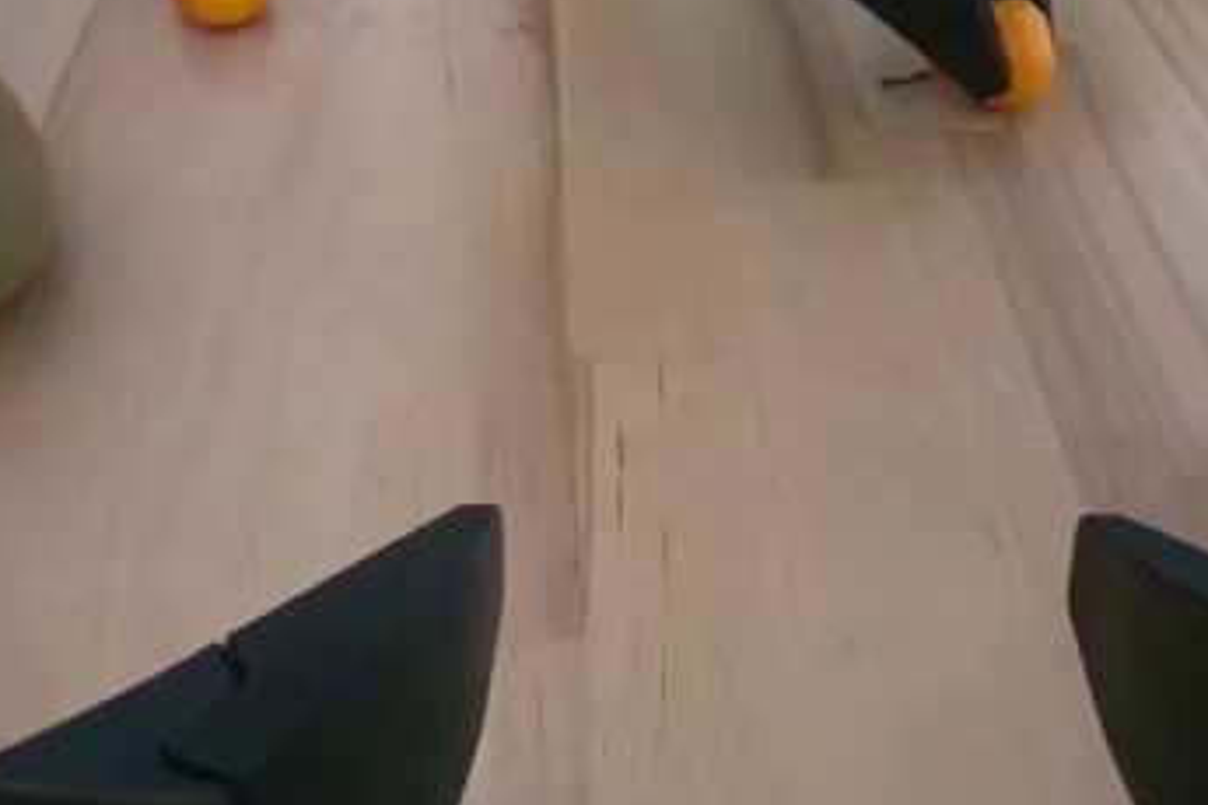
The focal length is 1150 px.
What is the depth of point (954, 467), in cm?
25.7
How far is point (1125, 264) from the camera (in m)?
0.310
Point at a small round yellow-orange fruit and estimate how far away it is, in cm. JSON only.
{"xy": [1020, 22], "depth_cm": 33.1}
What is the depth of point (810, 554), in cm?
23.6
